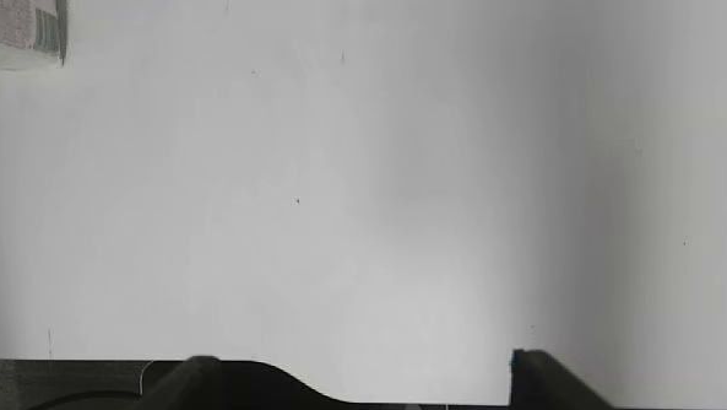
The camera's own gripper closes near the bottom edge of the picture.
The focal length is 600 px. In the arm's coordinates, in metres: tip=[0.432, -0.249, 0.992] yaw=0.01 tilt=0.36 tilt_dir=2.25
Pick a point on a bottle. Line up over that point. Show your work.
Bottle: pixel (25, 31)
Spot straight below the gripper: (448, 264)
Offset right in the image ≈ -0.213 m
Offset up in the image ≈ 0.119 m
Image right, in the arm's axes = (cos(yaw), sin(yaw)) = (cos(0.01), sin(0.01)) = (1.000, 0.010)
Image up, in the arm's axes = (-sin(yaw), cos(yaw)) = (-0.010, 1.000)
Move = offset right × image right + offset up × image up = -0.213 × (1.000, 0.010) + 0.119 × (-0.010, 1.000) = (-0.214, 0.117) m
Target = tip + move = (0.432, -0.249) + (-0.214, 0.117) = (0.218, -0.132) m
Distance to move = √((-0.214)² + 0.117²) = 0.244 m
Lined up before the move (within 0.02 m)? 0.244 ≥ 0.02, so no
